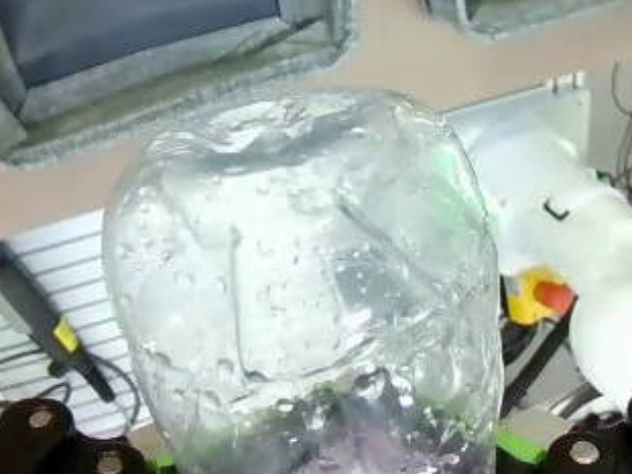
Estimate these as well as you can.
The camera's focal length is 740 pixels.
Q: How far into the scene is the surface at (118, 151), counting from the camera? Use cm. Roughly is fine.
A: 59
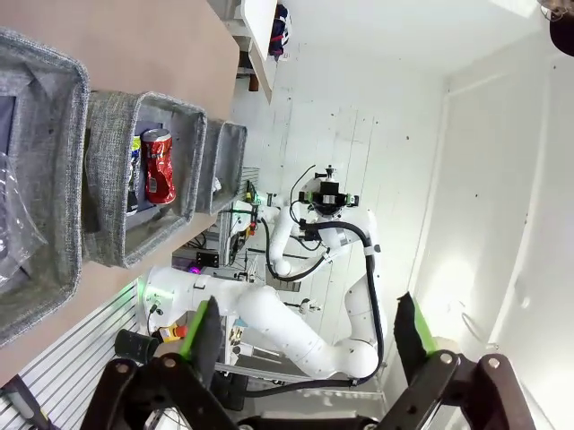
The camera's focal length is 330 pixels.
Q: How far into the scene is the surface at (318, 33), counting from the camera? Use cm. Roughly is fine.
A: 283
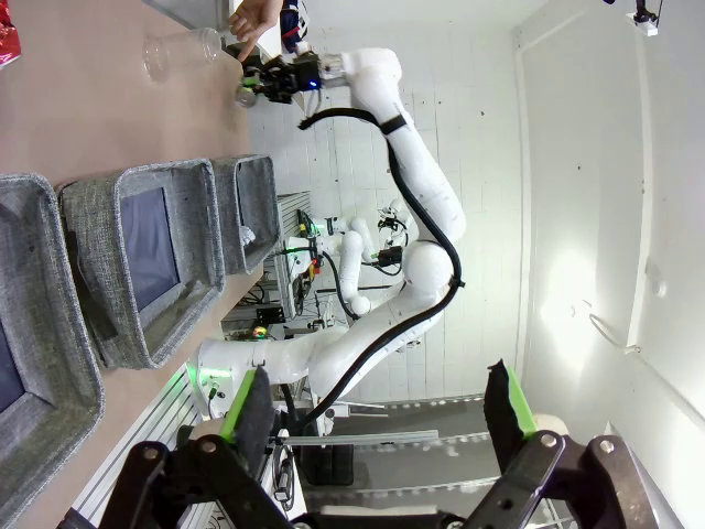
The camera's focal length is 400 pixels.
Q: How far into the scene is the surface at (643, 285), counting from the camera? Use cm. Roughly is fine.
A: 181
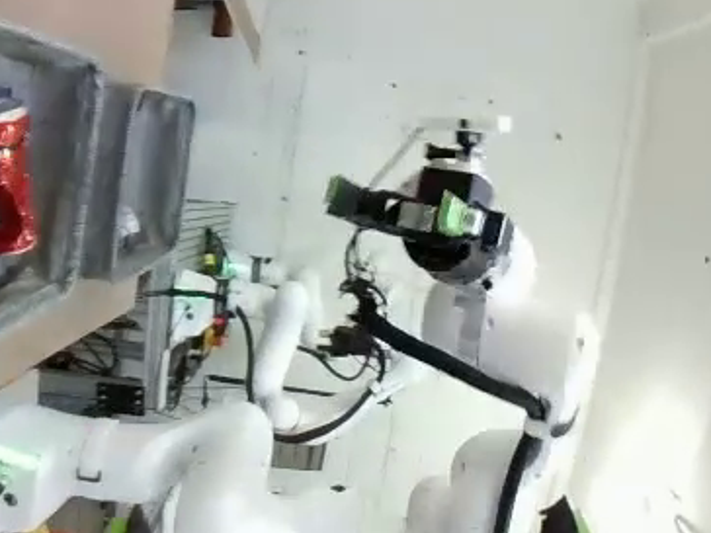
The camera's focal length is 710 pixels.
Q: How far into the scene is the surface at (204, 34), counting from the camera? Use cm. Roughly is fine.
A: 342
